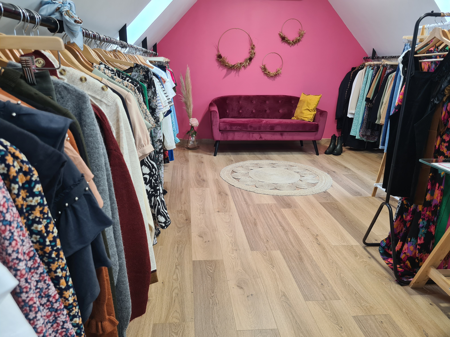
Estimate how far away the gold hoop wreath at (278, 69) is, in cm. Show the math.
Endpoints: (271, 52), (271, 77)
Actual size ≈ 36.3 cm
Size in the image = 77 - 52 = 25 px
Focal length ≈ 340 px
Depth = focal length × actual size / size in the image = 340 × 36.3 / 25 = 493.7 cm
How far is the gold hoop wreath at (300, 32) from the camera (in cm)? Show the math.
Endpoints: (298, 20), (285, 42)
Actual size ≈ 37.1 cm
Size in the image = √((298 - 285)² + (42 - 20)²) = 26 px
Depth = focal length × actual size / size in the image = 340 × 37.1 / 26 = 485.2 cm
